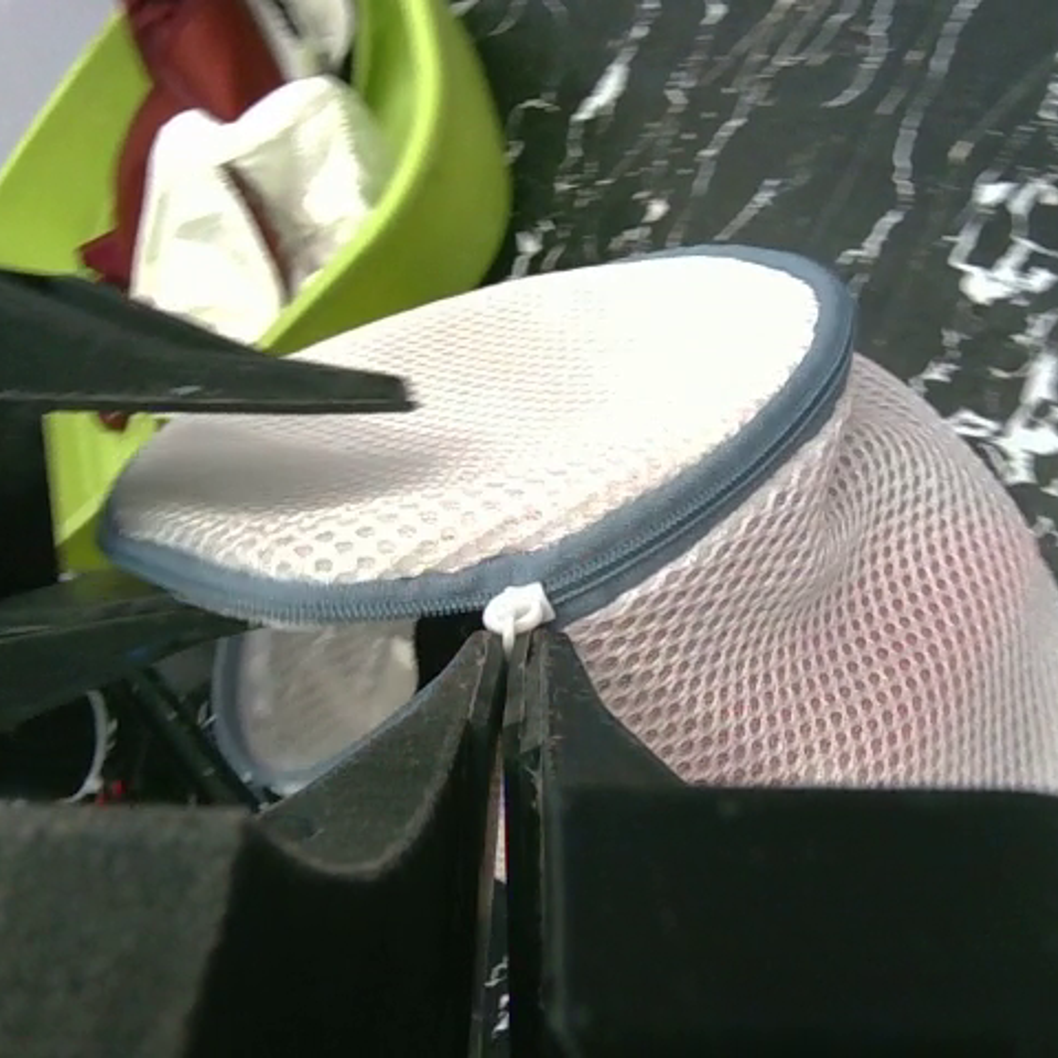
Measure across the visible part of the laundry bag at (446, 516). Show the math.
True size ≈ 18.2 cm
Edge pixels: (104, 515), (1021, 520)
Size in pixels = √((1021 − 104)² + (520 − 515)²) = 917 px
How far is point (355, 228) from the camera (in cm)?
35.9
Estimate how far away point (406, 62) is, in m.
0.45
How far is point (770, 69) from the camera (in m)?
0.35
